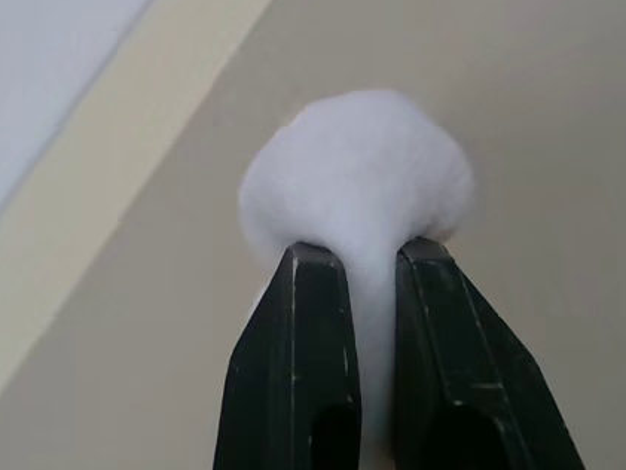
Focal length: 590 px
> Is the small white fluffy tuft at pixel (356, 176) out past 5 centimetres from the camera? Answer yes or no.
yes
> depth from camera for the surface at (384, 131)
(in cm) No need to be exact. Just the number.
9
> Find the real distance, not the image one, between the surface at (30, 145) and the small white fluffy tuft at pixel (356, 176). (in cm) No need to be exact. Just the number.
52
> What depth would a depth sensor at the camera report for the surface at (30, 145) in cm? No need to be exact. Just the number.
53
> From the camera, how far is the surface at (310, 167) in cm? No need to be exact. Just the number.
9
